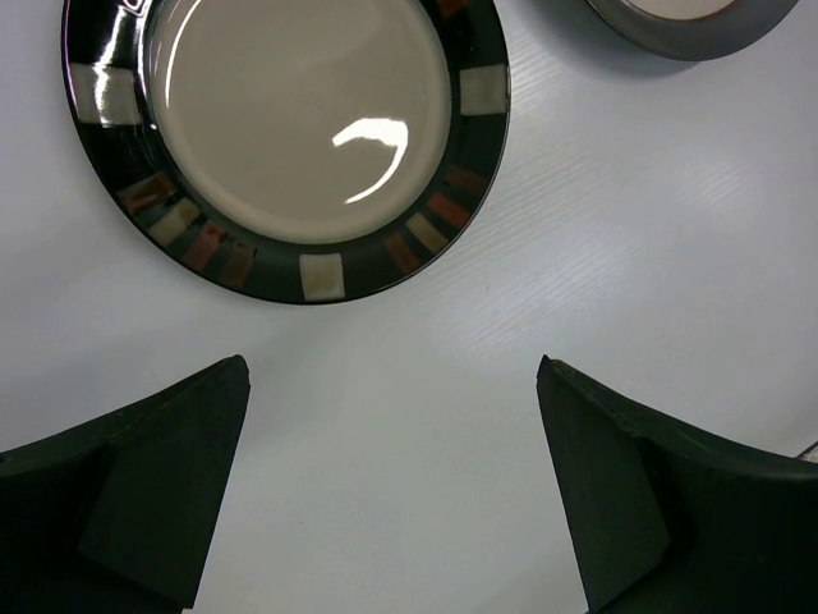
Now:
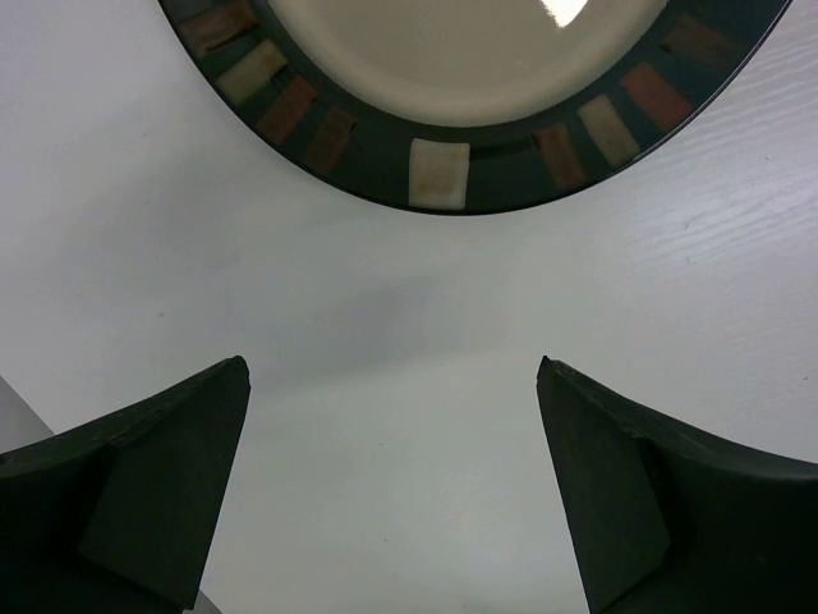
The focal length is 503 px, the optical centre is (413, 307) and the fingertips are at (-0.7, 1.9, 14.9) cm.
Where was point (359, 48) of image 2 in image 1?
[252, 199]
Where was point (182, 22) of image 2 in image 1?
[119, 189]
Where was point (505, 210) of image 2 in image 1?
[371, 294]
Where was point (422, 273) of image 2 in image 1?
[315, 355]
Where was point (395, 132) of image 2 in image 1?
[286, 252]
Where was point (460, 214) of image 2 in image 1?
[341, 301]
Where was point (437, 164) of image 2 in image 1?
[320, 270]
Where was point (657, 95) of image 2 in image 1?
[449, 209]
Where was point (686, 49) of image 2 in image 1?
[458, 182]
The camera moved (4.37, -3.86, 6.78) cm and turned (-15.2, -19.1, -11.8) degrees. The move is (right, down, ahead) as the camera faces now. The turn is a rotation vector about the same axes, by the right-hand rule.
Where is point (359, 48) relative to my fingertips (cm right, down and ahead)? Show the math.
Same point in image 1: (252, 199)
Lens distortion: small
Corrected for the turn = (252, 199) rotated by (15.2, 19.1, 11.8) degrees = (458, 39)
Parallax in x = 458 - 359 = 99 px
Pixels from centre = 458 - 413 = 45 px
Depth = (focal length * move right - pixels from centre * move ahead) / parallax = (503 * 4.37 - 45 * 6.78) / 99 = (2198.11 - 305.1) / 99 = 1893.01 / 99 = 19.1 cm
Right of the camera = (x - centre x) * depth / focal length = (359 - 413) * 19.1 / 503 = -2.1 cm
Down from the camera = (y - centre y) * depth / focal length = (48 - 307) * 19.1 / 503 = -9.8 cm
From the fingertips = (right, down, depth) - fingertips = (-2.1, -9.8, 19.1) - (-0.7, 1.9, 14.9) = (-1.4, -11.7, 4.2) cm
Between the fingers? no
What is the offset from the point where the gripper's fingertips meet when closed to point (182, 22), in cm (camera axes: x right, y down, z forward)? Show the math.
Same point in image 1: (119, 189)
Lens distortion: small
Corrected for the turn = (119, 189) rotated by (15.2, 19.1, 11.8) degrees = (336, 17)
Parallax in x = 336 - 182 = 154 px
Pixels from centre = 336 - 413 = -77 px
Depth = (focal length * move right - pixels from centre * move ahead) / parallax = (503 * 4.37 - (-77) * 6.78) / 154 = (2198.11 - (-522.06)) / 154 = 2720.17 / 154 = 17.7 cm
Right of the camera: about -8.3 cm
Down from the camera: about -10.2 cm
From the fingertips = (right, down, depth) - fingertips = (-8.3, -10.2, 17.7) - (-0.7, 1.9, 14.9) = (-7.6, -12.1, 2.8) cm
Between the fingers? no
